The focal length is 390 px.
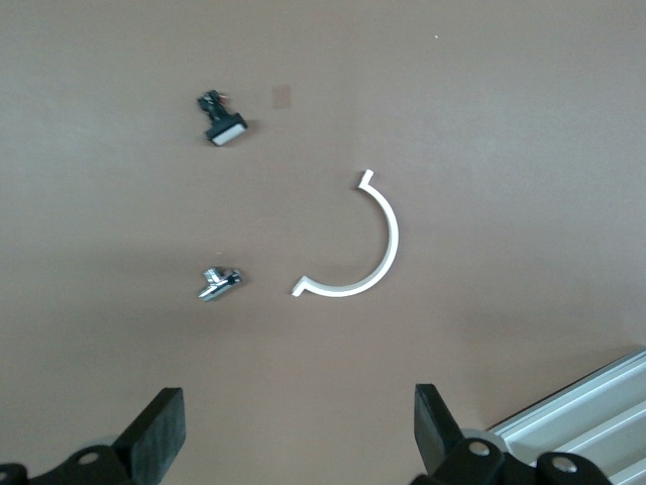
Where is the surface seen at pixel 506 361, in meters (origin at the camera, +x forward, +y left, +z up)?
(0.569, -0.264, -0.167)

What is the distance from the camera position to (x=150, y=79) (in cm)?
50.0

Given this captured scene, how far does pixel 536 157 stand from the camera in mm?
528

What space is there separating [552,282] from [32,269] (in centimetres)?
72.5

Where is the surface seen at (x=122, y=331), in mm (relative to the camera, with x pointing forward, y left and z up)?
(547, 286, -119)

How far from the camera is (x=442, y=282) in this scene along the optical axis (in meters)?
0.550

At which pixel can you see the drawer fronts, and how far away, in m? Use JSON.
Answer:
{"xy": [590, 409], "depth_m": 0.557}

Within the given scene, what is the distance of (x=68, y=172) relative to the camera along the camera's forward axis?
1.684 feet

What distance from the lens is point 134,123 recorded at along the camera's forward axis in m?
0.507

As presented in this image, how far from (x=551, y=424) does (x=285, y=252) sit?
1.501 feet

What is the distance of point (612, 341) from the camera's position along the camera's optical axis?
1.866 feet

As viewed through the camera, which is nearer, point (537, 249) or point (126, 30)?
point (126, 30)

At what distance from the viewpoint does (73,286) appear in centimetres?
53.5

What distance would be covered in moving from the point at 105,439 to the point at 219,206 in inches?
15.13

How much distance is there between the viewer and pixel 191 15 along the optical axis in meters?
0.491

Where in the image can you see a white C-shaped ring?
[375, 244]

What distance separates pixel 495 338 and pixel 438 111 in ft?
1.083

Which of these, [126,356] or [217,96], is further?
[126,356]
